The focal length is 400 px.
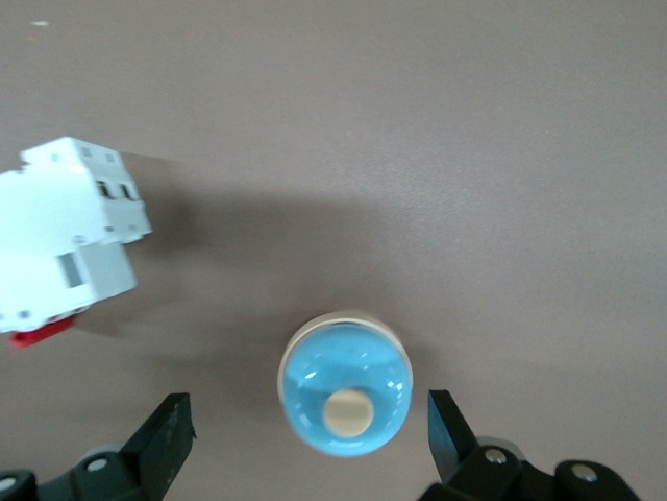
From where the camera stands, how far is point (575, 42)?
186mm

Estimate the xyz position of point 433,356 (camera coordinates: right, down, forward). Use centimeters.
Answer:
(4.8, 5.2, 20.1)

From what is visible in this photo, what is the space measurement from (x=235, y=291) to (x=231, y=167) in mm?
60

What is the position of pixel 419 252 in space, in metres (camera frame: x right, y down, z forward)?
(0.040, 0.000, 0.195)

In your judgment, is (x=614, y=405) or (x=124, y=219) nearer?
(x=124, y=219)

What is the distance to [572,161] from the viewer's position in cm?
19.1

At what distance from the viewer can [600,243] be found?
0.194m

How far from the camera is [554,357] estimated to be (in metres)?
0.200

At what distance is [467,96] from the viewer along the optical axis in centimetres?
18.8

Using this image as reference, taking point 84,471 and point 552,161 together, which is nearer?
point 84,471

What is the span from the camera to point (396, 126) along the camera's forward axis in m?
0.190

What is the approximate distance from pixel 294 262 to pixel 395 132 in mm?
78

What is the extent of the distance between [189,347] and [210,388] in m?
0.024

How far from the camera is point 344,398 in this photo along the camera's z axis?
0.167 m

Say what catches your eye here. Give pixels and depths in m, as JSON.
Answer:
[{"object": "white breaker", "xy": [65, 240], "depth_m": 0.162}, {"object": "blue bell", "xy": [345, 384], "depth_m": 0.168}]

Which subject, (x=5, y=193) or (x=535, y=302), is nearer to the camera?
(x=5, y=193)

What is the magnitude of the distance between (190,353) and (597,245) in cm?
20.7

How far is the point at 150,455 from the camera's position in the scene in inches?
4.58
